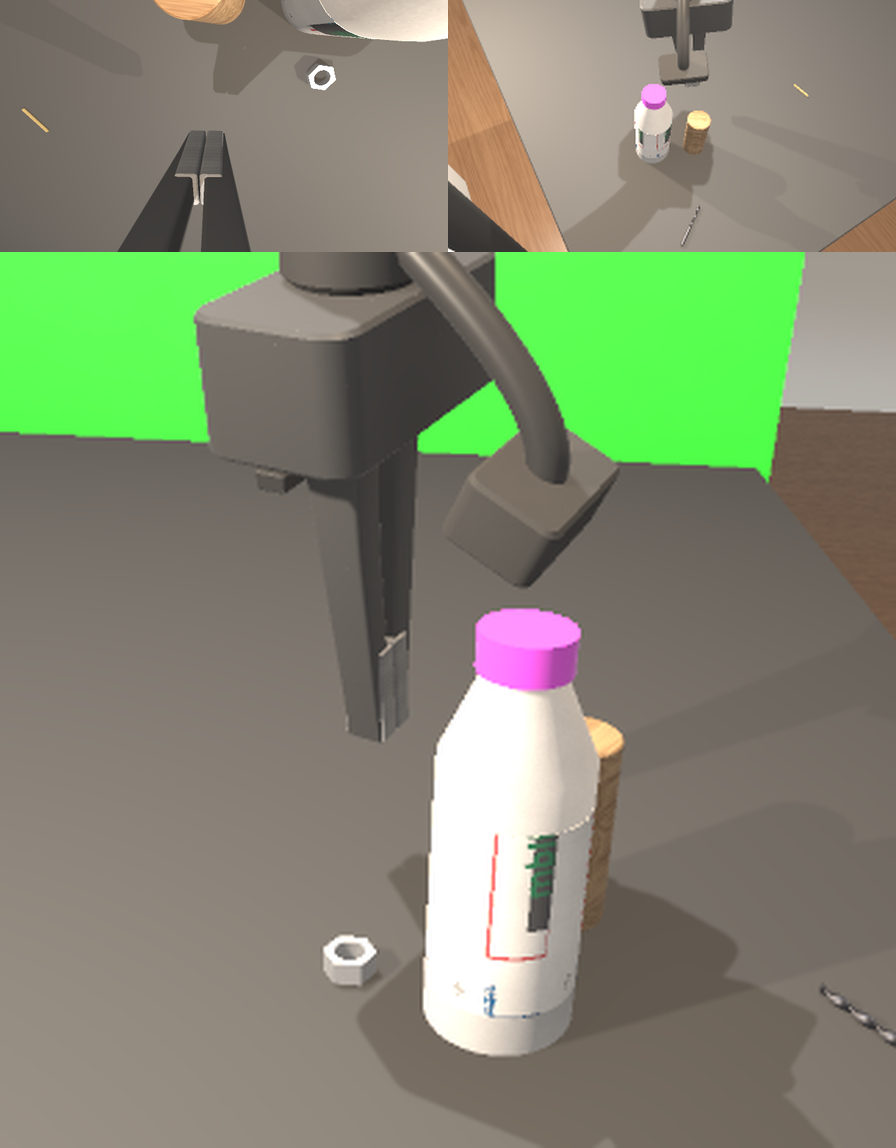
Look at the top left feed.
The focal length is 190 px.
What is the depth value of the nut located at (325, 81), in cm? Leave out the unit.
13.7
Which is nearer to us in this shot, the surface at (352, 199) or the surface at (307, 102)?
surface at (307, 102)
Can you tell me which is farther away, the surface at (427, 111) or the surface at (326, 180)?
surface at (326, 180)
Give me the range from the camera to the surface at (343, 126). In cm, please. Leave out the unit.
15.5
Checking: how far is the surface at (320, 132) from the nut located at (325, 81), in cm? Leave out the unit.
4.4
